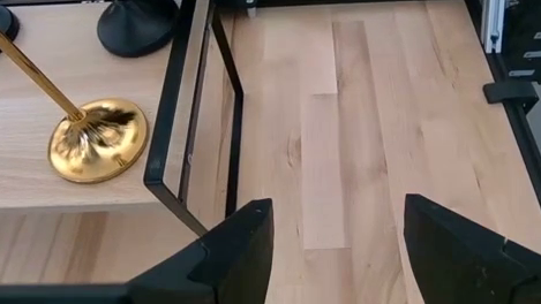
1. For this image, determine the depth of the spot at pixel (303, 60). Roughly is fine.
Roughly 19 in.
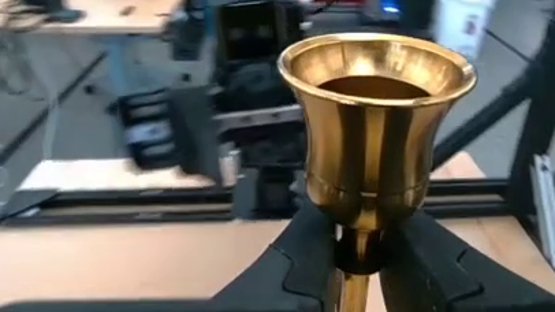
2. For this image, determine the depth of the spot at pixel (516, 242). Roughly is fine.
Roughly 23 in.
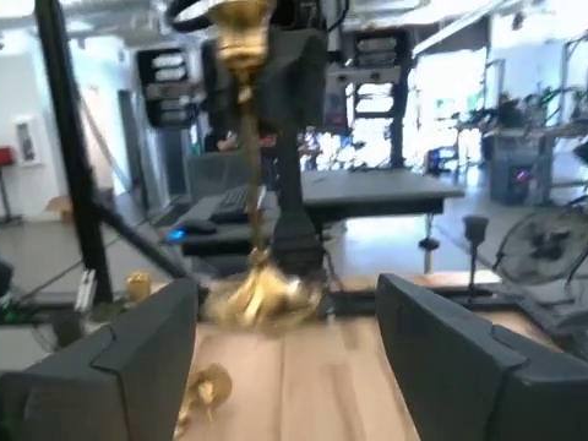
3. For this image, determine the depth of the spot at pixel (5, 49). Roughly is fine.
Roughly 178 in.
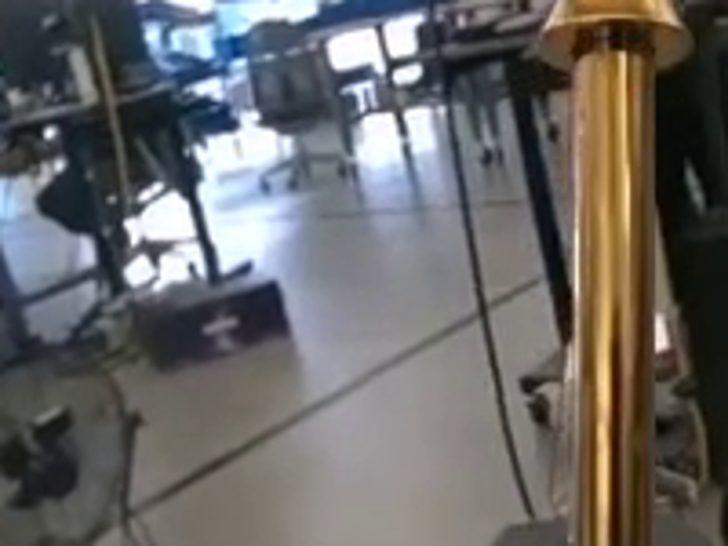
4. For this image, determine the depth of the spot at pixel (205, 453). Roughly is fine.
Roughly 134 in.
